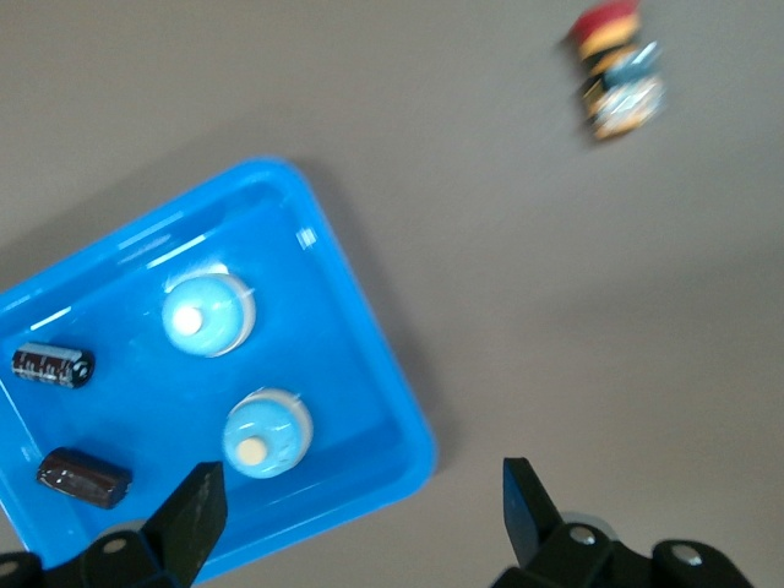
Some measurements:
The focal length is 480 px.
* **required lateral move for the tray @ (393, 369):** Right.
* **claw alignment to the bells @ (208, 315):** Left 11.7 cm, up 2.7 cm.
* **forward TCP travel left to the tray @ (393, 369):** 16.5 cm.
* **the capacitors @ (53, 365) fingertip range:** 30.9 cm.
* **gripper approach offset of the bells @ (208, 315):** 17.0 cm.
